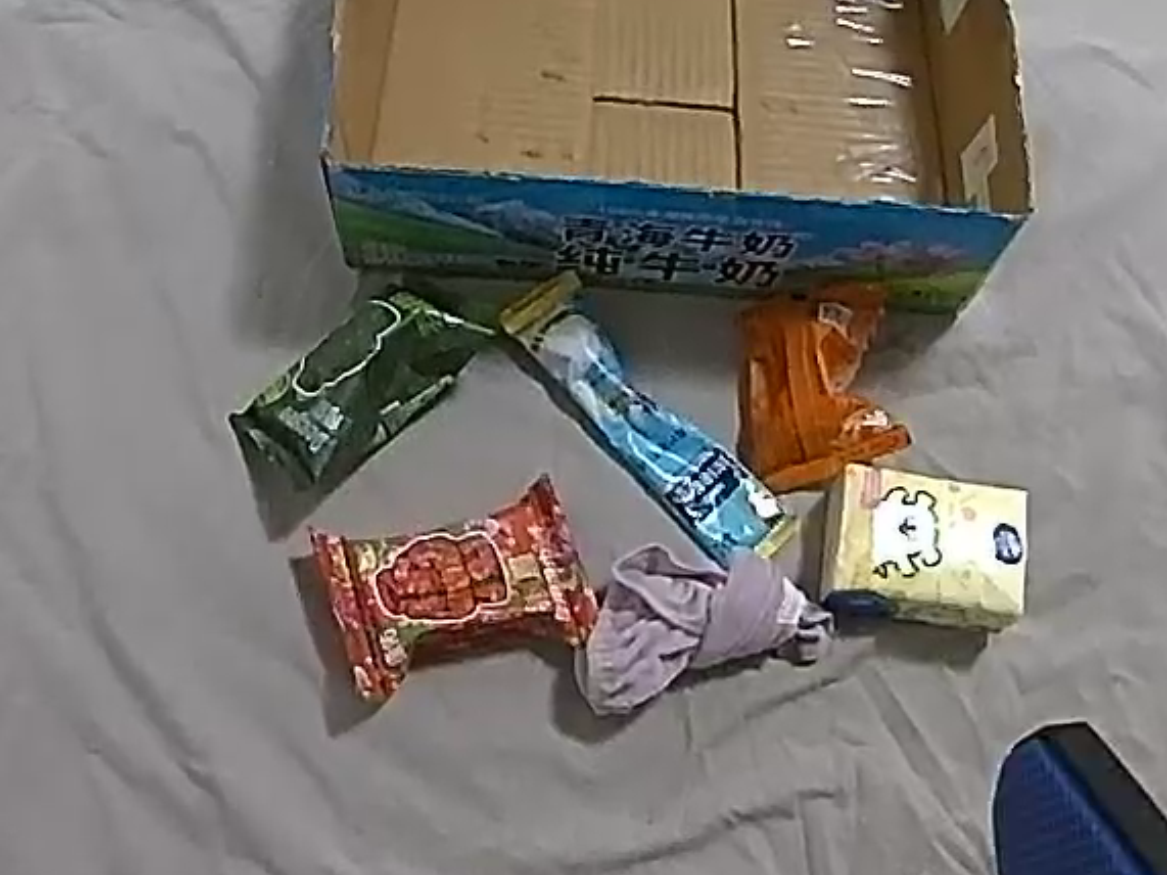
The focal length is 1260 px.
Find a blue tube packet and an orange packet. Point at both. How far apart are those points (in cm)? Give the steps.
Blue tube packet: at (642, 438), depth: about 53.7 cm
Orange packet: at (810, 387), depth: about 53.4 cm
Gap across the image: about 7.7 cm
Depth gap = 53.7 - 53.4 = 0.3 cm
Straight-line distance = sqrt(gap across the image^2 + depth gap^2) = sqrt(7.7^2 + 0.3^2) = 7.7 cm
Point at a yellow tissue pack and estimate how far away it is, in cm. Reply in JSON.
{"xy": [928, 550], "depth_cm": 49.5}
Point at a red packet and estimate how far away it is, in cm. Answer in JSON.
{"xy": [452, 585], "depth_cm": 49.7}
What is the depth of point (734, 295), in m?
0.566
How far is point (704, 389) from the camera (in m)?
0.551
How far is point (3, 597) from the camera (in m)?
0.503
